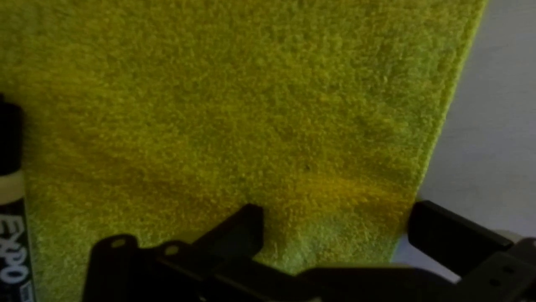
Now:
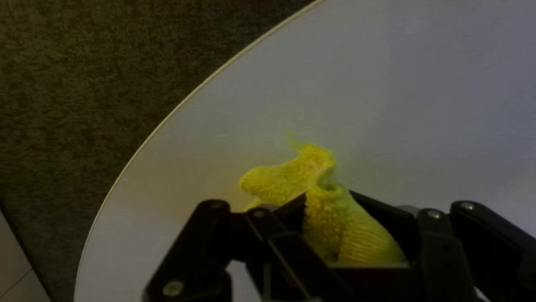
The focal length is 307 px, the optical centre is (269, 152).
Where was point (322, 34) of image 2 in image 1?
out of view
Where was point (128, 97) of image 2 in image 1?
out of view
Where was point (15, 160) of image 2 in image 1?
out of view
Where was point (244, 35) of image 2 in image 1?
out of view
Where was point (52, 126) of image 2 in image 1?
out of view
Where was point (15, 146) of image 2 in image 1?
out of view
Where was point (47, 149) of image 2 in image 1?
out of view
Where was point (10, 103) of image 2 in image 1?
out of view
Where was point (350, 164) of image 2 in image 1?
out of view
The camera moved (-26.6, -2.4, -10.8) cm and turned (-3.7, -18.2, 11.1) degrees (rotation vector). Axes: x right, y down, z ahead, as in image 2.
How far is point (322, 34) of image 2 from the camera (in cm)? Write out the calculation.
Match in image 1: out of view, so can't triangulate
Estimated depth ≈ 22.9 cm
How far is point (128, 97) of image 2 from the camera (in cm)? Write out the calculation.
Match in image 1: out of view, so can't triangulate
Estimated depth ≈ 110.5 cm
